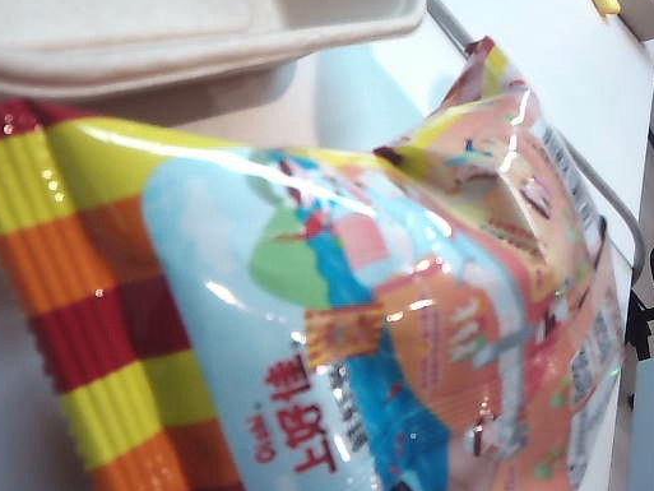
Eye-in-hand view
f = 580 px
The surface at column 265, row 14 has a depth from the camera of 20.9 cm.
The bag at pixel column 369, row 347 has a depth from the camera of 8.5 cm.
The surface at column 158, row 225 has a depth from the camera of 7.0 cm.
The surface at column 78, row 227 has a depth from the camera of 6.7 cm.
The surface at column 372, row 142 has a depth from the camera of 23.5 cm.
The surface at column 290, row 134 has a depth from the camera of 19.7 cm.
